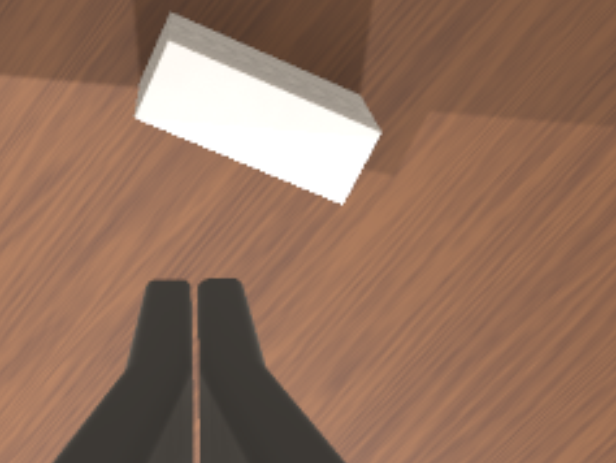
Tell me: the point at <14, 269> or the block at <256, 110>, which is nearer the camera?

the block at <256, 110>

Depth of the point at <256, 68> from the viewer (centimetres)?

42.7 centimeters

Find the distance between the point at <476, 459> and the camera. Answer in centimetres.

58.1 centimeters

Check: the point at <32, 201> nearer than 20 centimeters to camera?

nope

